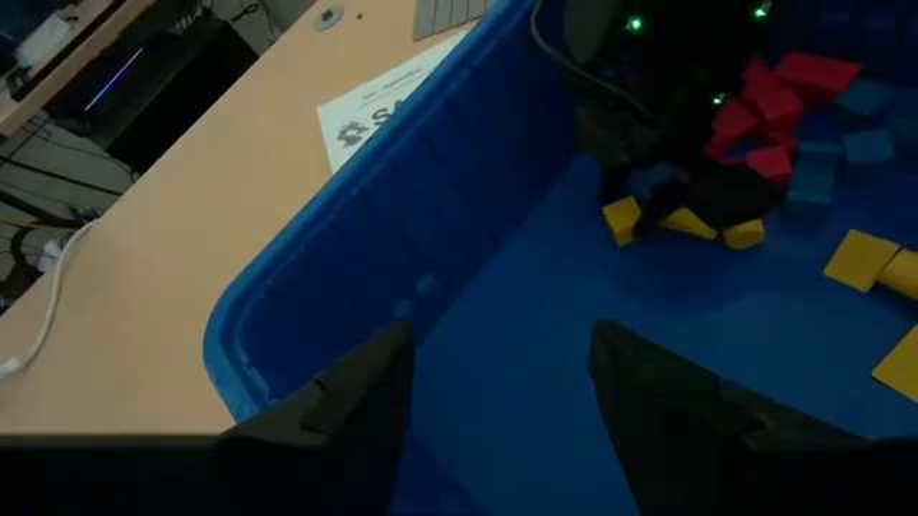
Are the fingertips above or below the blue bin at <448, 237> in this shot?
Below
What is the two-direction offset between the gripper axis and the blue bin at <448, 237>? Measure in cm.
Left 2.4 cm, down 7.0 cm
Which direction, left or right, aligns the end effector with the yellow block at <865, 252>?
Right
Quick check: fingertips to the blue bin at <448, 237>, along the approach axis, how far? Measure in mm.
Roughly 315 mm
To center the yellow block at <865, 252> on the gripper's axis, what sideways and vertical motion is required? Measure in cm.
Right 29.0 cm, down 5.5 cm
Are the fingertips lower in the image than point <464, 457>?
No
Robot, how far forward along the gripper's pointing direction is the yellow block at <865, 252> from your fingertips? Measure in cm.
Roughly 22.8 cm
